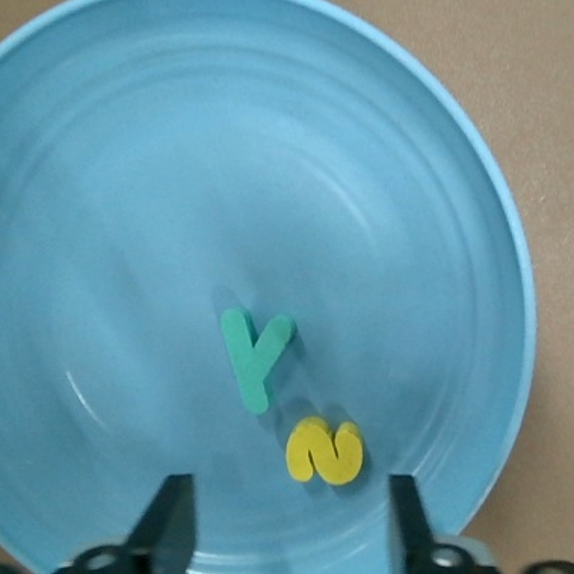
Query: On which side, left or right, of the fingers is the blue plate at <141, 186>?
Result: left
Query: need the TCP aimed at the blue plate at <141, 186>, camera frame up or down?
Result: up
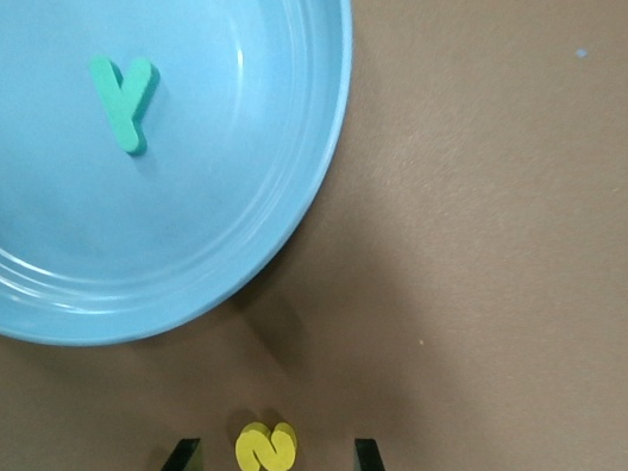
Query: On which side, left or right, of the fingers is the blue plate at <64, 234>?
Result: left
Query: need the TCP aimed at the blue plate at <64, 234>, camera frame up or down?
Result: up
